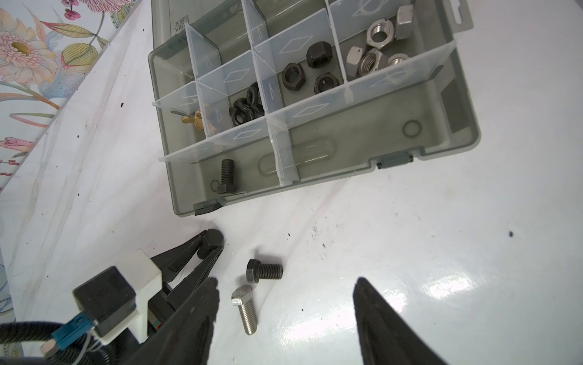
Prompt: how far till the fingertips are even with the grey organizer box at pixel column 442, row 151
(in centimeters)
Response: approximately 8.1cm

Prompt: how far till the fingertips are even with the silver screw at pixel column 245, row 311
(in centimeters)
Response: approximately 9.3cm

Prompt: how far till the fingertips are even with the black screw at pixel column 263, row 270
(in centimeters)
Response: approximately 10.6cm

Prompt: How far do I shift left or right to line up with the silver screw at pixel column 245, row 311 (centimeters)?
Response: left: 5.1cm

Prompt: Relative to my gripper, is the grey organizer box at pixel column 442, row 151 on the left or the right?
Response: right

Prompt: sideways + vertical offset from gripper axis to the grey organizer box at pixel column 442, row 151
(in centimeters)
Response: right: 11.6cm and up: 3.5cm

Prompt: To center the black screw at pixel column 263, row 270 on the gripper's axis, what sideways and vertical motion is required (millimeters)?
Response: left: 27mm and down: 113mm

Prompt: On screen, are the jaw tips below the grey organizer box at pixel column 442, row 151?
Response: yes

